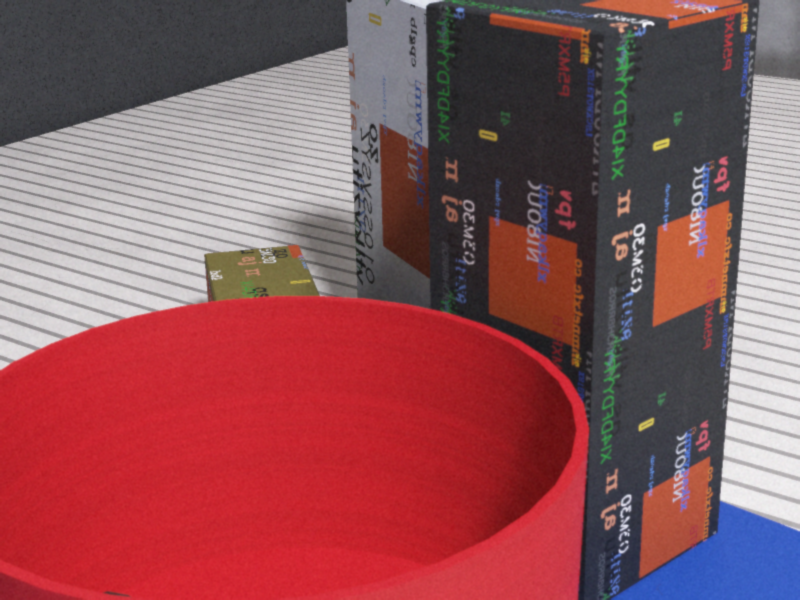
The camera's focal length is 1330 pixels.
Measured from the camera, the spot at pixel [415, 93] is 0.52 meters away.
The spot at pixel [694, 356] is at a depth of 0.42 meters.
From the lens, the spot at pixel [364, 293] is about 0.61 meters away.
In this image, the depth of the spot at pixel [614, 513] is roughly 0.42 meters.
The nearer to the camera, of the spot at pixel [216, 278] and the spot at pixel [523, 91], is the spot at pixel [523, 91].
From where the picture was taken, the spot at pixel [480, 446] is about 0.41 meters away.
